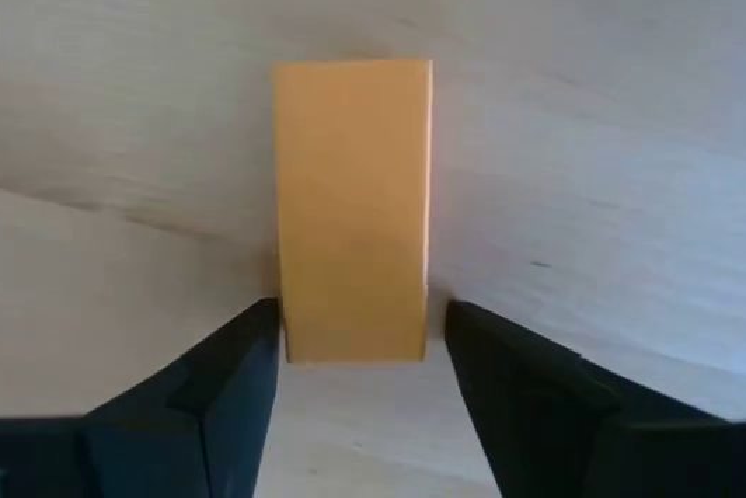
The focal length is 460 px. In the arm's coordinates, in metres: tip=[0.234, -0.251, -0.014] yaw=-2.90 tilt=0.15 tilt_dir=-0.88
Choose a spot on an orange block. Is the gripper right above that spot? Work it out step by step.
Orange block: pixel (351, 104)
Going straight down, the gripper lands at: (371, 319)
Gap right in the image: about -0.006 m
Gap up in the image: about 0.048 m
Image right, in the arm's axes = (cos(yaw), sin(yaw)) = (cos(-2.90), sin(-2.90)) = (-0.971, -0.239)
Image up, in the arm's axes = (-sin(yaw), cos(yaw)) = (0.239, -0.971)
Move = gap right * image right + gap up * image up = -0.006 * (-0.971, -0.239) + 0.048 * (0.239, -0.971) = (0.017, -0.045) m
New position = tip + move = (0.234, -0.251) + (0.017, -0.045) = (0.251, -0.296) m
Distance to move = sqrt(0.017^2 + (-0.045)^2) = 0.048 m
Lined up (within 0.02 m)? 0.048 >= 0.02, so no
